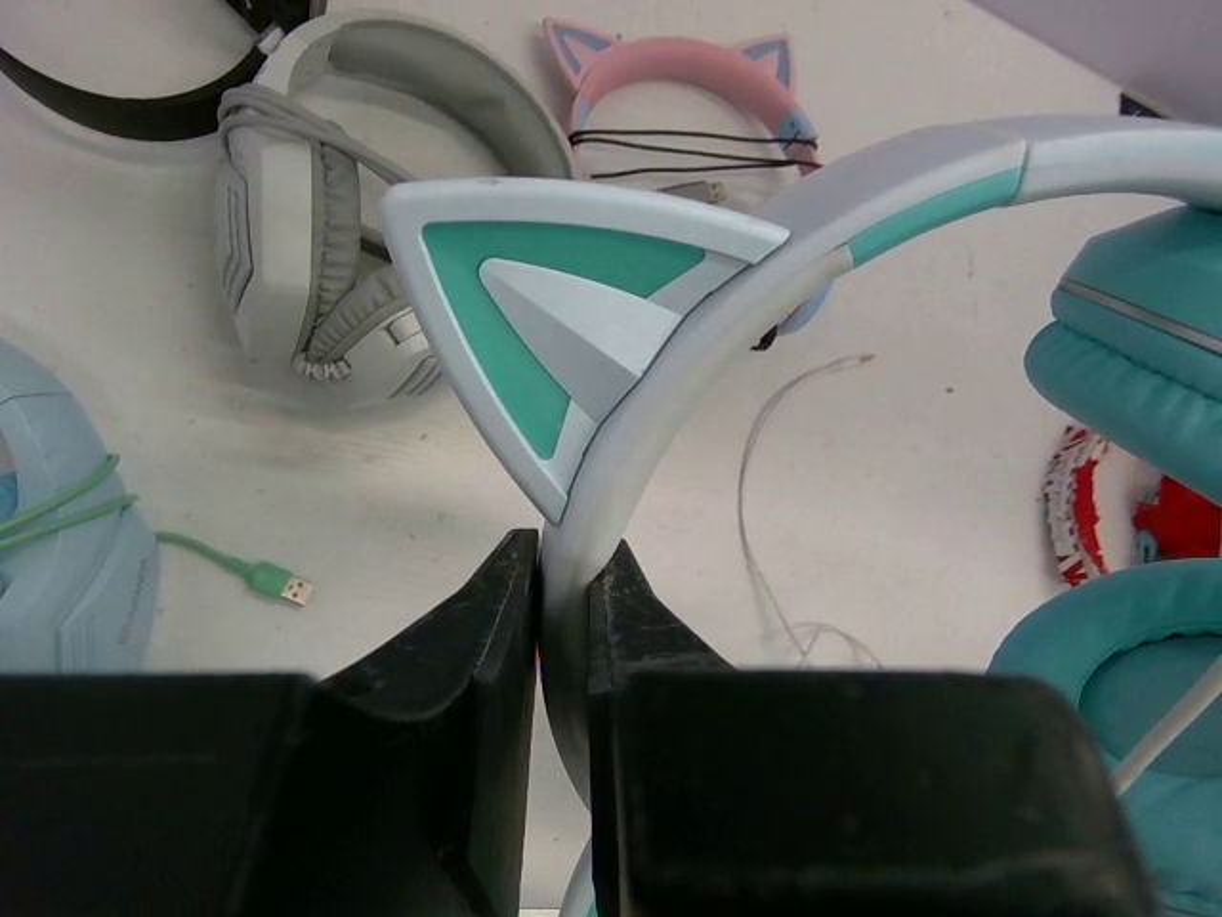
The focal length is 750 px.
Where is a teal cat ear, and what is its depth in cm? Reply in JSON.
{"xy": [564, 316], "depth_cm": 10.6}
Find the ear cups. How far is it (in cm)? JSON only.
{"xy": [1131, 363], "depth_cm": 11.7}
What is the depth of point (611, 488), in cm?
11.3
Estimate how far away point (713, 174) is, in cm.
49.4
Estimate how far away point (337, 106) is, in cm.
41.1
